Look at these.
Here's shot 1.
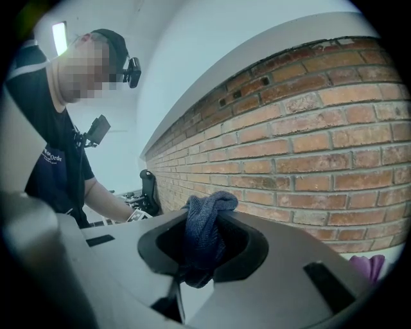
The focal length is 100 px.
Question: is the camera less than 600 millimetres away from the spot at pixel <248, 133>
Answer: yes

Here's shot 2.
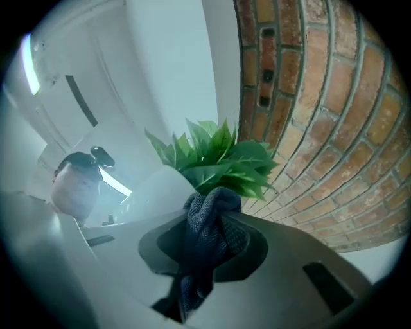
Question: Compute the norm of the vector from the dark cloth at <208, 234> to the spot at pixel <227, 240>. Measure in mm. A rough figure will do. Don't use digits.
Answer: eighteen millimetres

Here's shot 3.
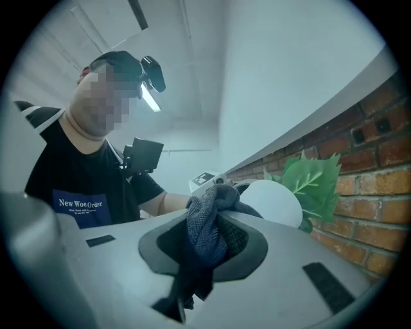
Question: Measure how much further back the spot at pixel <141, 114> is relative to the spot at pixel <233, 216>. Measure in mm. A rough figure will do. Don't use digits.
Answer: two thousand nine hundred forty-four millimetres

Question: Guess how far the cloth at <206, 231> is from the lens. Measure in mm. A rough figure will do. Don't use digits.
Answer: seventy-six millimetres

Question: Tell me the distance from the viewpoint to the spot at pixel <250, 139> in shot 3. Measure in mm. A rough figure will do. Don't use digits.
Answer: five hundred thirty-two millimetres

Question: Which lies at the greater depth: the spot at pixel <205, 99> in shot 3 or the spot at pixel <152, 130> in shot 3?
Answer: the spot at pixel <152, 130> in shot 3

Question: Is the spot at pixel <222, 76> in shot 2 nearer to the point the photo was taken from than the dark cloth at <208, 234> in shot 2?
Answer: no

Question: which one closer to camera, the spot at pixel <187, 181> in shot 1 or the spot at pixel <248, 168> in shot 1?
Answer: the spot at pixel <248, 168> in shot 1

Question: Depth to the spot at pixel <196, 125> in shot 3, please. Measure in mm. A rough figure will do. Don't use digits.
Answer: two thousand eight hundred eighty-six millimetres

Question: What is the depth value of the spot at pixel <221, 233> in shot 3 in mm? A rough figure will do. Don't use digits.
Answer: eighty-two millimetres

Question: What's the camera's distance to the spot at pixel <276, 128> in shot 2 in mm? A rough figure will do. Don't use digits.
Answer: two hundred fifty-four millimetres

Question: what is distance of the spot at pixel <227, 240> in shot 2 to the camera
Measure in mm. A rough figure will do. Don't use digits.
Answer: seventy-four millimetres

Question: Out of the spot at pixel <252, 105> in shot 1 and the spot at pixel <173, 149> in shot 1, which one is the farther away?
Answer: the spot at pixel <173, 149> in shot 1

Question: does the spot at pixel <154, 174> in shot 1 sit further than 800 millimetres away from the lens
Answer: yes

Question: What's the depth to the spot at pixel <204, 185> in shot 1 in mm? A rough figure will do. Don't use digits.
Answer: five hundred sixty-seven millimetres

